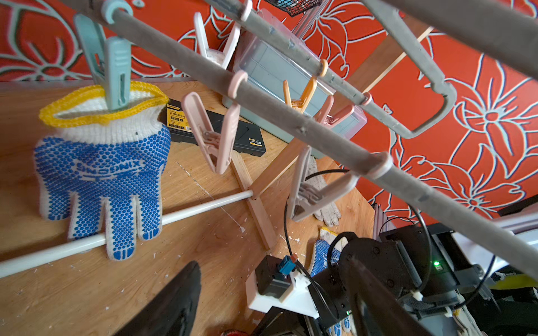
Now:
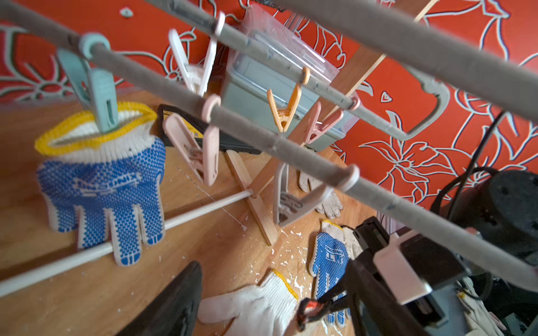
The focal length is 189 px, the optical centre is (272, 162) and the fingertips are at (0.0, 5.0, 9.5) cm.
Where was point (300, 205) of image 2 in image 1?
[318, 197]
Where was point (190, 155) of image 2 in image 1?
[204, 139]
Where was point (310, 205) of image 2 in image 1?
[330, 197]
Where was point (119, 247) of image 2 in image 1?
[113, 239]
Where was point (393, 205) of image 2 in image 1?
[426, 196]
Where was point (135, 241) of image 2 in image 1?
[130, 234]
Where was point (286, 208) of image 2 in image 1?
[304, 199]
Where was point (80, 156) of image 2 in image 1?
[85, 134]
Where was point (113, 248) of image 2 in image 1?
[106, 240]
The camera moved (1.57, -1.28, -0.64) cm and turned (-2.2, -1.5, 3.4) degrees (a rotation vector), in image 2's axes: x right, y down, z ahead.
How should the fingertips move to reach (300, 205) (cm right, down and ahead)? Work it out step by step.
Match in image 1: (318, 197)
Lens distortion: small
Corrected for the turn = (318, 197) rotated by (2.2, 1.5, -3.4) degrees = (325, 187)
Parallax in x = 325 - 300 = 25 px
Pixels from centre = 325 - 272 = 53 px
Depth = (focal length * move right - pixels from centre * move ahead) / parallax = (189 * 1.57 - 53 * (-0.64)) / 25 = (296.73 - (-33.92)) / 25 = 330.65 / 25 = 13.2 cm
Right of the camera ≈ 2.0 cm
Down from the camera ≈ 2.8 cm
From the fingertips = (right, down, depth) - fingertips = (2.0, 2.8, 13.2) - (0.0, 5.0, 9.5) = (2.0, -2.2, 3.7) cm
Is that point where the fingertips would close? no
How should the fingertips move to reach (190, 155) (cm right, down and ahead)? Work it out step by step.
Match in image 1: (204, 139)
Lens distortion: small
Corrected for the turn = (204, 139) rotated by (2.2, 1.5, -3.4) degrees = (208, 136)
Parallax in y = 136 - 155 = -19 px
Pixels from centre = 136 - 162 = -26 px
Depth = (focal length * move down - pixels from centre * move ahead) / parallax = (189 * (-1.28) - (-26) * (-0.64)) / (-19) = (-241.92 - 16.64) / (-19) = -258.56 / (-19) = 13.6 cm
Right of the camera = (x - centre x) * depth / focal length = (190 - 272) * 13.6 / 189 = -5.9 cm
Down from the camera = (y - centre y) * depth / focal length = (155 - 162) * 13.6 / 189 = -0.5 cm
From the fingertips = (right, down, depth) - fingertips = (-5.9, -0.5, 13.6) - (0.0, 5.0, 9.5) = (-5.9, -5.5, 4.1) cm
Is that point where the fingertips would close? no
